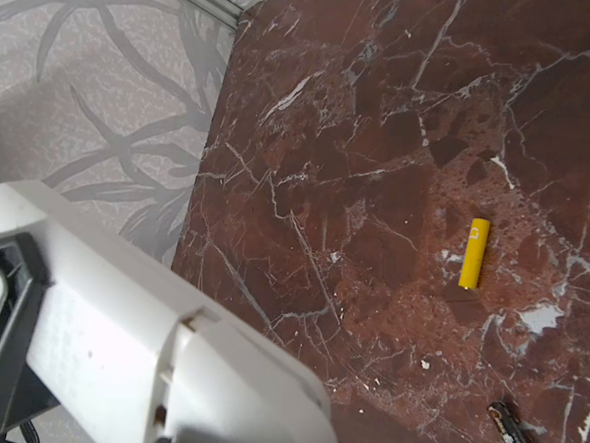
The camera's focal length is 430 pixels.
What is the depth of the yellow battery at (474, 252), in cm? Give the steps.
True size ≈ 4.4 cm
Edges: (467, 290), (482, 219)
Apparent size = √((482 - 467)² + (290 - 219)²) = 73 px
Distance from the camera = focal length · true size / apparent size = 430 · 4.4 / 73 = 25.9 cm
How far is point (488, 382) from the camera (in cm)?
25.5
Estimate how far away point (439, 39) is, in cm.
35.9
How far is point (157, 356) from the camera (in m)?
0.10
